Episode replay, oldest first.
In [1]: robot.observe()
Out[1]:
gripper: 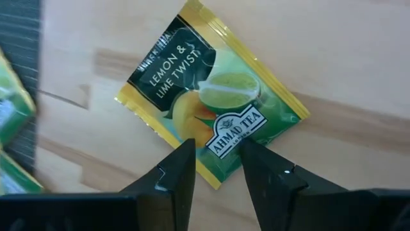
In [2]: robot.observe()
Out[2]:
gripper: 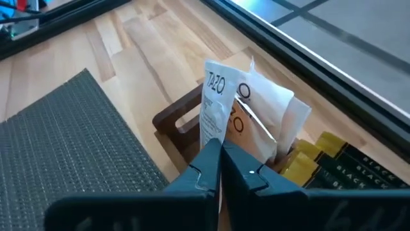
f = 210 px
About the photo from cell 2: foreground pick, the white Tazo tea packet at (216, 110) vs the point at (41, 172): The white Tazo tea packet at (216, 110)
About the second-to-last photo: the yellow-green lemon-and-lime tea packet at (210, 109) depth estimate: 4.1 inches
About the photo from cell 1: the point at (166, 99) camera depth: 4.2 inches
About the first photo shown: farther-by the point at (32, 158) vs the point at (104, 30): 1.4 inches
